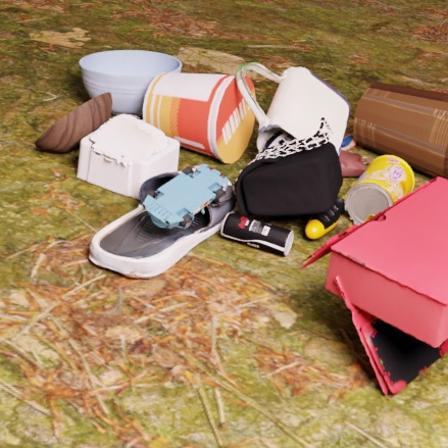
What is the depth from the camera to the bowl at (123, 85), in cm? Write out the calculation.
Edge pixels: (79, 65), (182, 65)
Physical size across the view ≈ 15.3 cm
Size in pixels = 182 − 79 = 103 px
Focal length ≈ 940 px
Distance from the camera = focal length × physical size ÷ size in pixels = 940 × 15.3 ÷ 103 = 139.6 cm
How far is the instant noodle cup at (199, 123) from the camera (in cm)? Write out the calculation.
Edge pixels: (142, 117), (255, 117)
Physical size across the view ≈ 15.8 cm
Size in pixels = 255 − 142 = 113 px
Distance from the camera = focal length × physical size ÷ size in pixels = 940 × 15.8 ÷ 113 = 131.4 cm
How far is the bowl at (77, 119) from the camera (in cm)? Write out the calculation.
Edge pixels: (43, 150), (110, 93)
Physical size across the view ≈ 11.5 cm
Size in pixels = √((110 − 43)² + (150 − 93)²) = 88 px
Distance from the camera = focal length × physical size ÷ size in pixels = 940 × 11.5 ÷ 88 = 122.8 cm
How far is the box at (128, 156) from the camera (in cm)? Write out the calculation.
Edge pixels: (78, 156), (179, 156)
Physical size across the view ≈ 12.8 cm
Size in pixels = 179 − 78 = 101 px
Distance from the camera = focal length × physical size ÷ size in pixels = 940 × 12.8 ÷ 101 = 119.1 cm
